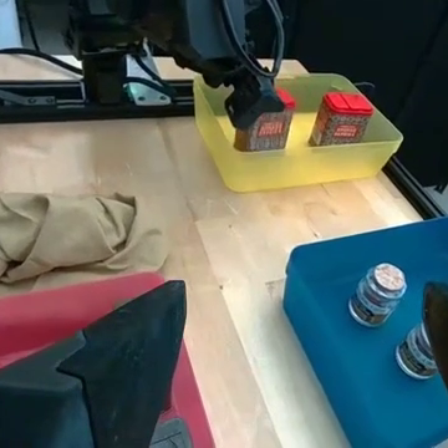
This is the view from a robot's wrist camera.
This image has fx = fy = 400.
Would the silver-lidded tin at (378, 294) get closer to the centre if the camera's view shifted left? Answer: No
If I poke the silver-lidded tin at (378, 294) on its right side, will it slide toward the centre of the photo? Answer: Yes
